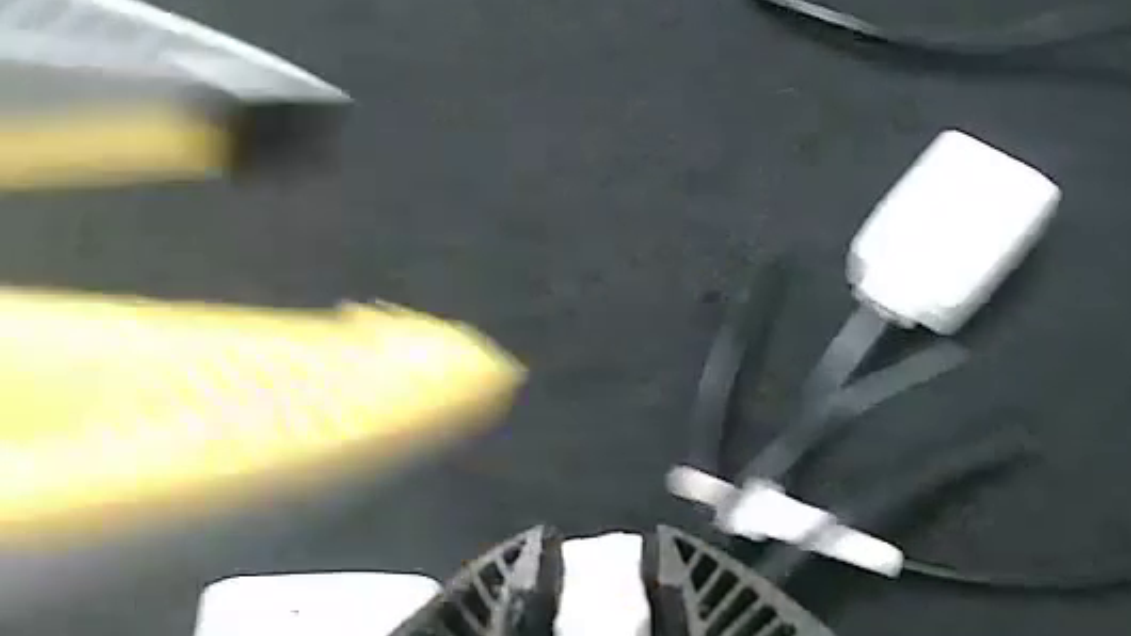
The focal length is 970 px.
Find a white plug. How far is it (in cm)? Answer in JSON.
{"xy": [969, 210], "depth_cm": 25.6}
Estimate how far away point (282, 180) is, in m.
0.308
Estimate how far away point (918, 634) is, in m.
0.229
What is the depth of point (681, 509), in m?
0.247
